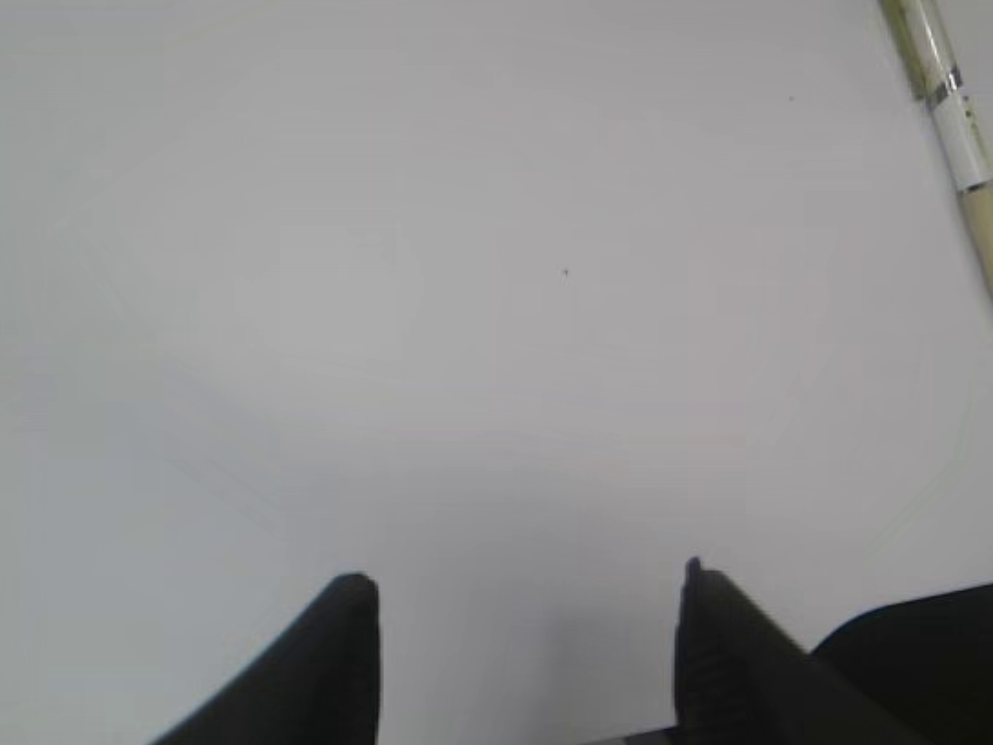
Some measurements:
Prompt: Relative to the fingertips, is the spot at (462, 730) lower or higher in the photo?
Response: Lower.

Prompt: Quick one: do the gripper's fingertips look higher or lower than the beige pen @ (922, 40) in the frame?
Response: Lower.

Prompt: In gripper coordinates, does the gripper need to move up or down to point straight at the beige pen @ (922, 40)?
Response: Up.

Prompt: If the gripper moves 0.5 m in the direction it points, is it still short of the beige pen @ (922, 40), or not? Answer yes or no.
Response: No.

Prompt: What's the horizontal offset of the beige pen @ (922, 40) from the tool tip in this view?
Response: 0.133 m right.

